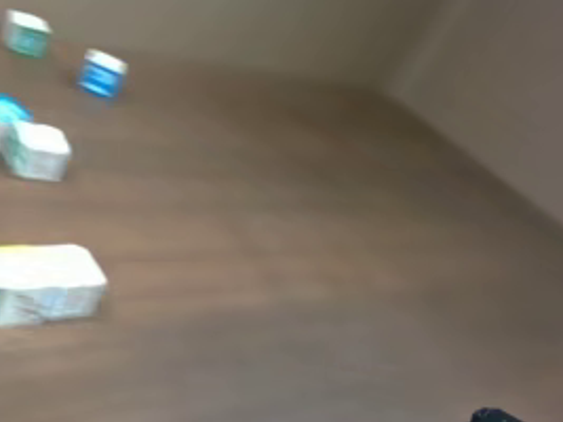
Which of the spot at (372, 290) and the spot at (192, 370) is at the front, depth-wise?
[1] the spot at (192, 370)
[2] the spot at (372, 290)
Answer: 1
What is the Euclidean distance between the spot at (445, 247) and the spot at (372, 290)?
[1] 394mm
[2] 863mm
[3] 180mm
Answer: 3
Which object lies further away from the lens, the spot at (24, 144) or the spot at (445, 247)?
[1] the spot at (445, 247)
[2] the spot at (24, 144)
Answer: 1
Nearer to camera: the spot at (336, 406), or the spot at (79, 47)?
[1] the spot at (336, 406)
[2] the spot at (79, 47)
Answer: 1
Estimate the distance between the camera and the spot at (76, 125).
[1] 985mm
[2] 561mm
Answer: 2
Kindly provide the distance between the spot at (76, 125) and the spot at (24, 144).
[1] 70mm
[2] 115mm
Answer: 2
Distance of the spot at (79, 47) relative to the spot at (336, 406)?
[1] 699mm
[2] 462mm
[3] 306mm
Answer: 2
